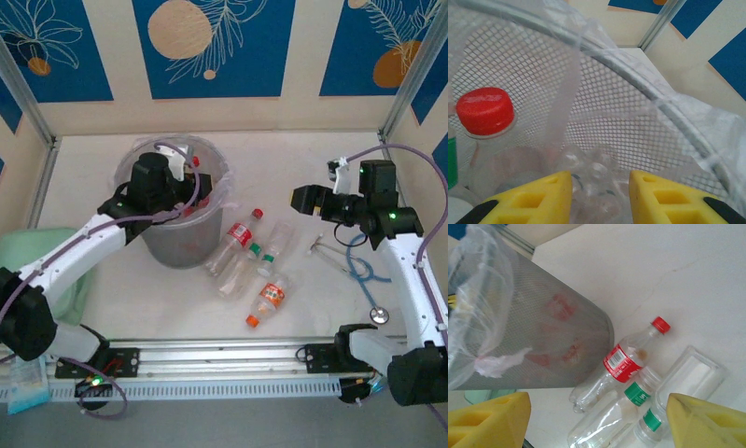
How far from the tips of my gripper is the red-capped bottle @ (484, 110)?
Around 0.077 m

